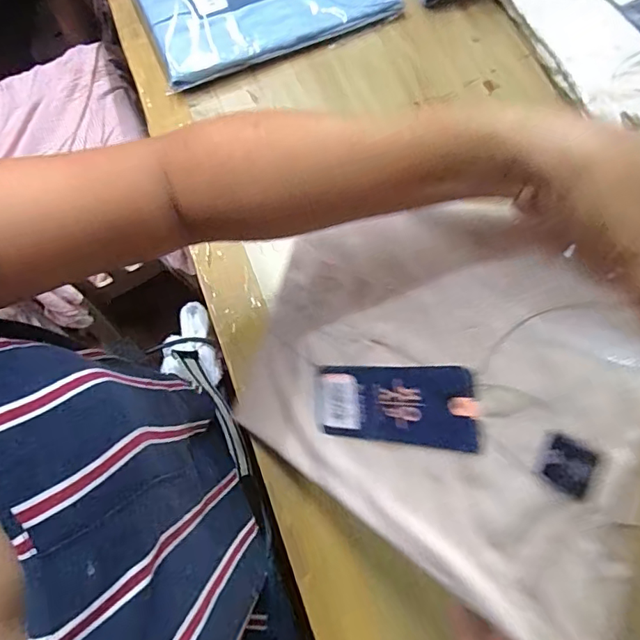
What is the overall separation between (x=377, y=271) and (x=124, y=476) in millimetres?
189

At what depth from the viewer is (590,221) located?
0.20 meters

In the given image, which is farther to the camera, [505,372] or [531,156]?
[505,372]

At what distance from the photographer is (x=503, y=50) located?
52.4cm

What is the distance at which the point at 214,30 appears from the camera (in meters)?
0.49

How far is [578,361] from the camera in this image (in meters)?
0.24

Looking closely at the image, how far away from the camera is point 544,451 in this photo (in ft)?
0.81

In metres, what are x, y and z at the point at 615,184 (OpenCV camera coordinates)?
(0.109, -0.051, 0.186)

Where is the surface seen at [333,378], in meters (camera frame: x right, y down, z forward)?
(0.008, 0.039, 0.353)

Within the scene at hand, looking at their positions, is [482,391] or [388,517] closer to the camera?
[482,391]

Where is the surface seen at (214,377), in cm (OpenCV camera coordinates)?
(-10.9, 5.7, 51.3)

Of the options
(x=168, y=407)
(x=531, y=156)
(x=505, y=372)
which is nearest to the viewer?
(x=531, y=156)

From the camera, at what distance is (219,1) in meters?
0.51

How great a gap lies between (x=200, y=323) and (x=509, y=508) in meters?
0.41

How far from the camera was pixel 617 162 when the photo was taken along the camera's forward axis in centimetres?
18.4

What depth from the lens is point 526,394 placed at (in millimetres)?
259

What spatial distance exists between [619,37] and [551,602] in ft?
1.67

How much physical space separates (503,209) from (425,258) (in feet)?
0.18

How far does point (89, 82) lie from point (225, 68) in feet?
1.56

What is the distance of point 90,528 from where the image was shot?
0.20 metres

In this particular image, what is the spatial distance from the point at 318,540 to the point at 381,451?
0.355 feet

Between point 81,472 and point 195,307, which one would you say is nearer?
point 81,472

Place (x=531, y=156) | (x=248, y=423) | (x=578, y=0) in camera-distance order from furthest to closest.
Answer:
1. (x=578, y=0)
2. (x=248, y=423)
3. (x=531, y=156)
